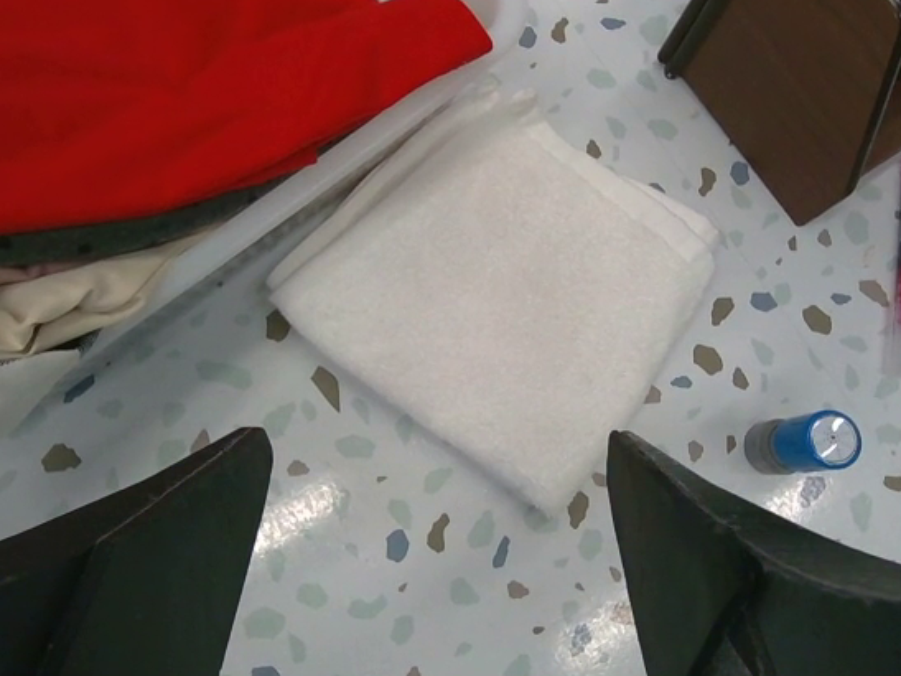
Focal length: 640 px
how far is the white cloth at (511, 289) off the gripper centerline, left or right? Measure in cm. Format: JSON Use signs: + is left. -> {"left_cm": -3.0}
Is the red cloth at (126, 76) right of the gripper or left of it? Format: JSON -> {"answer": "left"}
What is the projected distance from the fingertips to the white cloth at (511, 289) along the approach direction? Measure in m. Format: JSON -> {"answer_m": 0.159}
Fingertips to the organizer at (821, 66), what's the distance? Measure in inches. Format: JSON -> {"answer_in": 11.1}
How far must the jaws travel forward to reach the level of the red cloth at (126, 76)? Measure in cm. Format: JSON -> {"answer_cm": 16.6}
